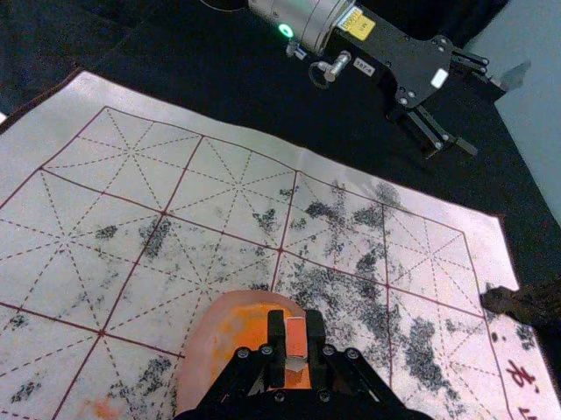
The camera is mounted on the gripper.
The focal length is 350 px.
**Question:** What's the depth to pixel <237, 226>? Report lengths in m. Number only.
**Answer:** 0.289

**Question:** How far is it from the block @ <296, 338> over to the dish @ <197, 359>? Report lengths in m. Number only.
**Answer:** 0.084

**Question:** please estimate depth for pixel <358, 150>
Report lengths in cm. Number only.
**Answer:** 40.6

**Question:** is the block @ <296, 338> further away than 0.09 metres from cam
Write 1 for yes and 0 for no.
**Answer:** 1

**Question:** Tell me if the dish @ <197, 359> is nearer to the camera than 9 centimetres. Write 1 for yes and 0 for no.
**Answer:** 0

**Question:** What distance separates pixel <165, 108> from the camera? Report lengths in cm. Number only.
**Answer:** 35.1

